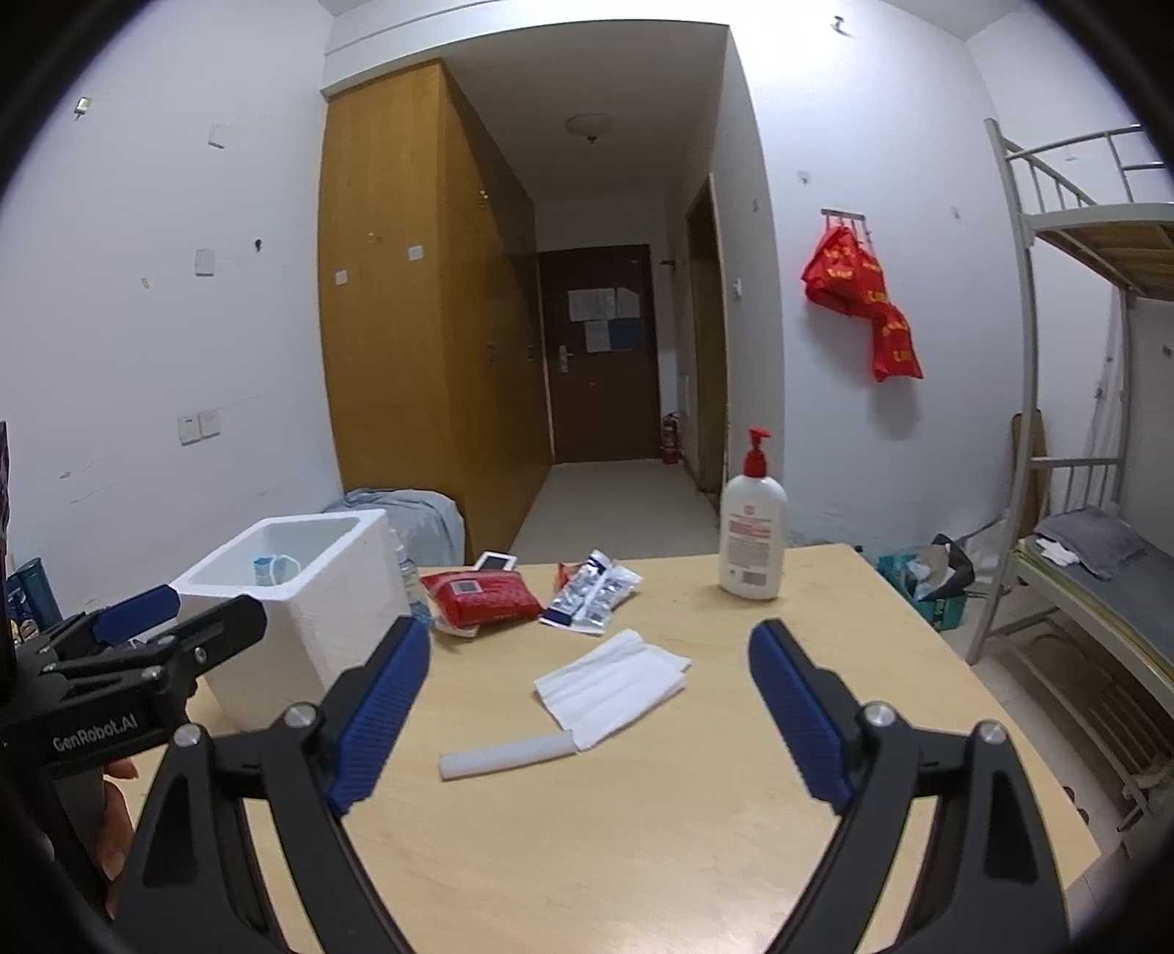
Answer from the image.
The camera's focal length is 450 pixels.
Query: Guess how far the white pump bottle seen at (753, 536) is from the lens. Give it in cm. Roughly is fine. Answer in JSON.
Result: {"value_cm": 48}
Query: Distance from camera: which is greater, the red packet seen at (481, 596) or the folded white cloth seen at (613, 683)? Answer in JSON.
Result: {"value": "red packet"}
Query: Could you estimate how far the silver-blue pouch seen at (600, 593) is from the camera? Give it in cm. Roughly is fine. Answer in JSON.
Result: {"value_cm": 52}
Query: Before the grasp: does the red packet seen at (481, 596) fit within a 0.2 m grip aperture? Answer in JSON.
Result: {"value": true}
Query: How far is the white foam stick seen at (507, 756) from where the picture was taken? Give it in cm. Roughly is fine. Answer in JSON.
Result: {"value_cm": 30}
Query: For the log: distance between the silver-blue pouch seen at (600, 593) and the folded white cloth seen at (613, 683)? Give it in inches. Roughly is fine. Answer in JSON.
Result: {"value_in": 6}
